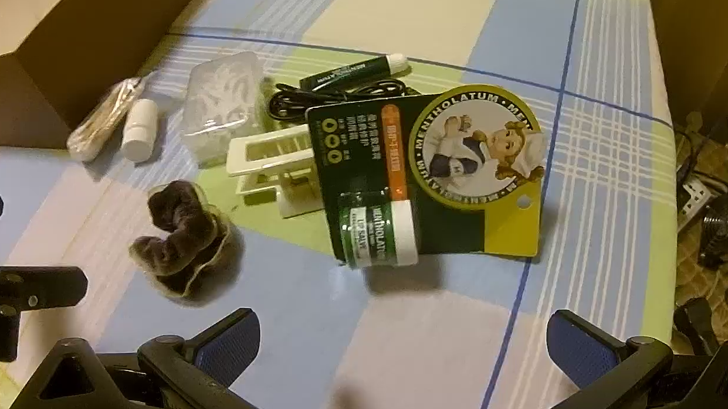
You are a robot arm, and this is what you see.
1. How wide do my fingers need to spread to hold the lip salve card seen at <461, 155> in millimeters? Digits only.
115
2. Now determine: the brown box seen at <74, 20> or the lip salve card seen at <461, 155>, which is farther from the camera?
brown box
